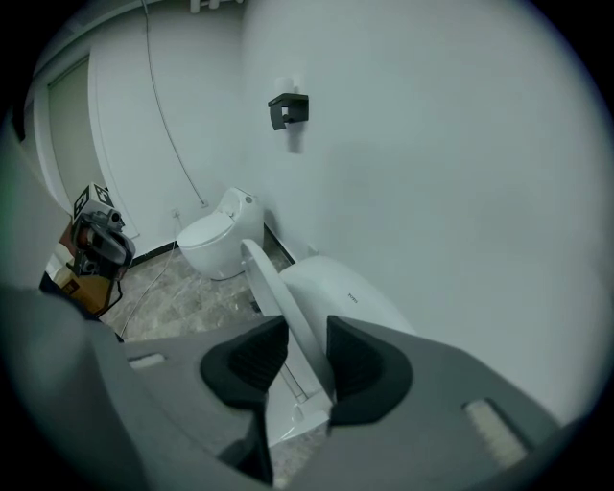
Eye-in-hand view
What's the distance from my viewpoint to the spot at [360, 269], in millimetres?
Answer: roughly 563 mm
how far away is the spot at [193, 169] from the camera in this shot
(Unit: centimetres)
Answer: roughly 112.5 cm
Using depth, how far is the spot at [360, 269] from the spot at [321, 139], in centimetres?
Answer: roughly 53.5 cm
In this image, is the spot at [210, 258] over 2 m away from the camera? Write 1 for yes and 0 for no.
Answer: 0
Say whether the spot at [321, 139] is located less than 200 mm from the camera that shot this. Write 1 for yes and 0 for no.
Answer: 0
